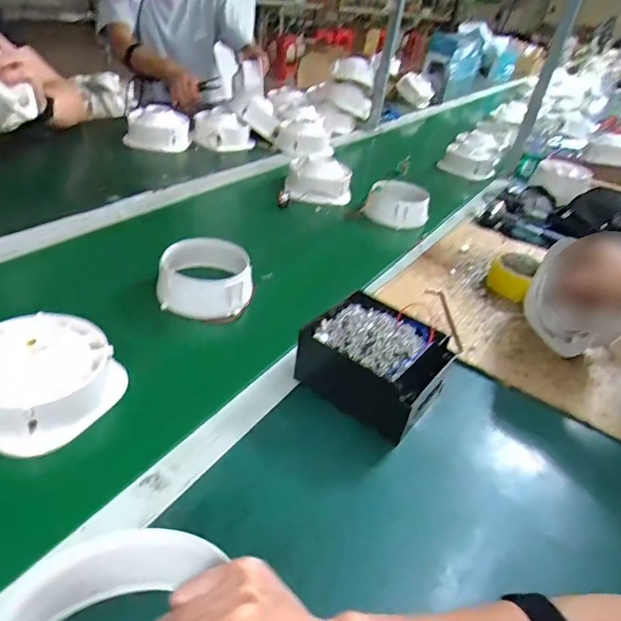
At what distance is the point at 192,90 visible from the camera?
4.410 feet

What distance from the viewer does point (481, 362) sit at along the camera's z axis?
0.620 meters

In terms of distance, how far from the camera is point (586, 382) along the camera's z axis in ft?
2.060

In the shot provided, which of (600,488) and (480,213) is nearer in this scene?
(600,488)

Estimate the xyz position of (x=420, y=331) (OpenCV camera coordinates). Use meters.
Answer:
(0.122, 0.023, 0.546)

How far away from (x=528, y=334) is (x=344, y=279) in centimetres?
41.1

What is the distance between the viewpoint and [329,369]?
516 mm

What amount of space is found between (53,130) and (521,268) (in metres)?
0.921

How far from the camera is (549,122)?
131.6cm

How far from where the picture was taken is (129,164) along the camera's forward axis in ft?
3.511

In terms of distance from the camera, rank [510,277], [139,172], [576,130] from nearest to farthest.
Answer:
[510,277], [139,172], [576,130]

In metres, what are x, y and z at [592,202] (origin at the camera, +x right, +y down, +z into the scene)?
(0.576, -0.220, 1.005)

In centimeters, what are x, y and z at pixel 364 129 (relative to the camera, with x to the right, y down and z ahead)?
(16.9, -56.9, 154.6)

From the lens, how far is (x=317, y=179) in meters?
1.011

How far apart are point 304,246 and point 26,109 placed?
0.526 meters

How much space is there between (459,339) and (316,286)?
41.0cm

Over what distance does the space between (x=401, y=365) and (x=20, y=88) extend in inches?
29.37

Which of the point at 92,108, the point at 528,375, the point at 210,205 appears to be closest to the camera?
the point at 528,375

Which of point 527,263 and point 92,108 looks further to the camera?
point 92,108

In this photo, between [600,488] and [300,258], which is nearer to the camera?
[600,488]

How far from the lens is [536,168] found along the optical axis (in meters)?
1.250

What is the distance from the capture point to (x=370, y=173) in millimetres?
1680

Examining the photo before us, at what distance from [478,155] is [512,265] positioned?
2.280 feet
